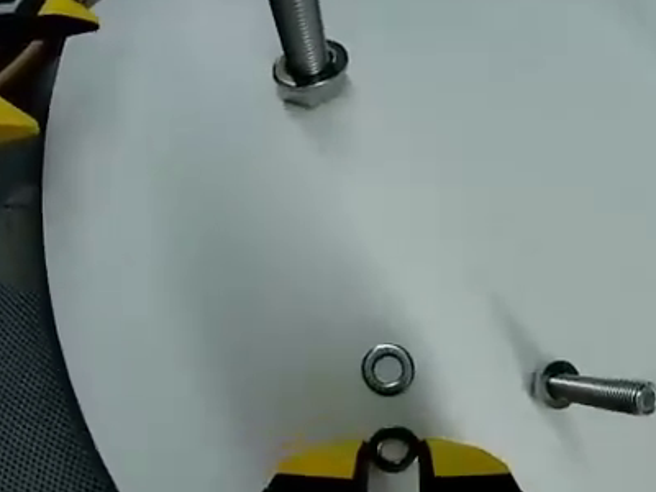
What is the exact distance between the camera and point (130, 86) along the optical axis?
0.199 meters

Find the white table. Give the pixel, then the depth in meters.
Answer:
(571, 145), 0.138 meters

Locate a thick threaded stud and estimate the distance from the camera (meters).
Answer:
[305,38], 0.129 meters

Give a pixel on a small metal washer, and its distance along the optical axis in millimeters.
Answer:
[394, 448], 111 millimeters

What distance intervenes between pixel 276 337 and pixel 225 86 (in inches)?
5.55

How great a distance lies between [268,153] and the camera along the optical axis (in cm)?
15.7

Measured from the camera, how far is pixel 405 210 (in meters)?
0.139

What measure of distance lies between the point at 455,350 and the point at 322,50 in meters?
0.139

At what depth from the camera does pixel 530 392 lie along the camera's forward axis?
10.9cm

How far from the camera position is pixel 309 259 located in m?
0.138

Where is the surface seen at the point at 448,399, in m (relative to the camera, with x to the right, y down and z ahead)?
(0.044, 0.057, 0.114)

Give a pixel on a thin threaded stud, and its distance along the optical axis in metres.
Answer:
[596, 391], 0.072 metres

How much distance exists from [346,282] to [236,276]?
0.046m

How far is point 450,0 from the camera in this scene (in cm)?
18.2

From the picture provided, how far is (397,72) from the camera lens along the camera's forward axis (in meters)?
0.163

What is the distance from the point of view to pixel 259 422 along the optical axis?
0.400 ft

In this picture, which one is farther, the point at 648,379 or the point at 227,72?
the point at 227,72

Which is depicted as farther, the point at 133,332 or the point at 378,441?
the point at 133,332

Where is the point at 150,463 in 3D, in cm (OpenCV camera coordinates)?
(-8.8, 9.5, 12.2)

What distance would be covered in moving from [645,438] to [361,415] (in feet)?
0.453
